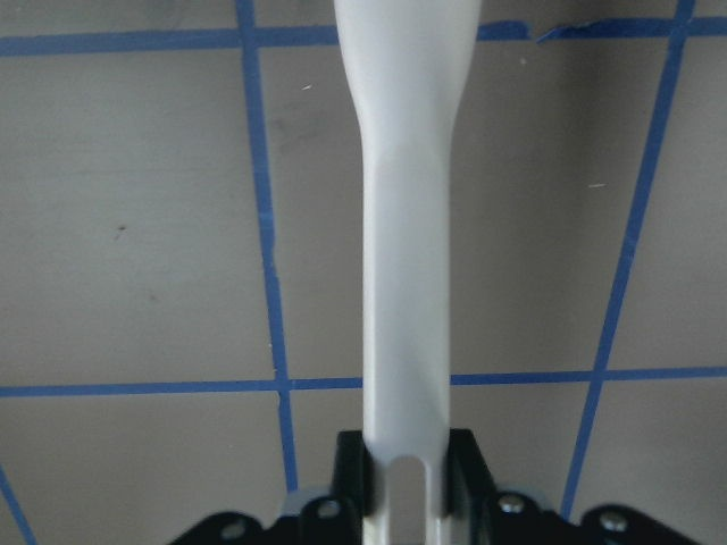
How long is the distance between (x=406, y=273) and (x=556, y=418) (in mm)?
306

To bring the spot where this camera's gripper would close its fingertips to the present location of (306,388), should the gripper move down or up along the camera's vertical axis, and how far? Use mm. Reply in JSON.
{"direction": "down", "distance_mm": 25}

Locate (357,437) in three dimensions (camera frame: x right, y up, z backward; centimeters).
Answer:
(-0.2, -4.8, -15.4)

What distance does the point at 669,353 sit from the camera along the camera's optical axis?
1.209 feet

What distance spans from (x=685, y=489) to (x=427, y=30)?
1.490 feet

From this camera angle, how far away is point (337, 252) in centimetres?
33.3

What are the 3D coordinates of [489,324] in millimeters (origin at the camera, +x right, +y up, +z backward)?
(84, -34, -357)

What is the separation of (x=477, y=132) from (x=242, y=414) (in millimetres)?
255

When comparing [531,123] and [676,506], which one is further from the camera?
[676,506]

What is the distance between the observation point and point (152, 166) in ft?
1.013

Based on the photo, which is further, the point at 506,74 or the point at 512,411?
the point at 512,411

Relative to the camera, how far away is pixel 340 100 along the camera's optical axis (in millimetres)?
294

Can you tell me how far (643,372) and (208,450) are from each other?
0.324m

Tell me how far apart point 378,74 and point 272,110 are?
0.581ft

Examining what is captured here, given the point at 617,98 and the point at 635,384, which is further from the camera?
the point at 635,384

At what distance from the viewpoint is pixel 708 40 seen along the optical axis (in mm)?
282

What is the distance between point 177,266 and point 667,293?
1.049 feet

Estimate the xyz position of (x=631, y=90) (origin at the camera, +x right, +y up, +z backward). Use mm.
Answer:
(148, 103, -293)

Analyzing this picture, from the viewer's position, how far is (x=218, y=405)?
383 mm

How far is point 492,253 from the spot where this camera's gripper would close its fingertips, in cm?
20.1

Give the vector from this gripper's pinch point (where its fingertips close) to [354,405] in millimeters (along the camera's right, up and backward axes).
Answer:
(-20, -38, -225)

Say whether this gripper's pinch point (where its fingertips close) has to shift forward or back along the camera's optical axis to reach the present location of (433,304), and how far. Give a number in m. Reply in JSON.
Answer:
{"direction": "back", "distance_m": 0.022}

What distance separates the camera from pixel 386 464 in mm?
140

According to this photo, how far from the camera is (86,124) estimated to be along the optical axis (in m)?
0.298

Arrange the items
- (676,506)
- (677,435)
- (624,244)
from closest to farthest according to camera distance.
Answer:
(624,244)
(677,435)
(676,506)

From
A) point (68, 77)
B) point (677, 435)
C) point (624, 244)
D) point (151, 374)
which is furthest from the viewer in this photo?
point (677, 435)

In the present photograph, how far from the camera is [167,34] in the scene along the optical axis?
279 mm
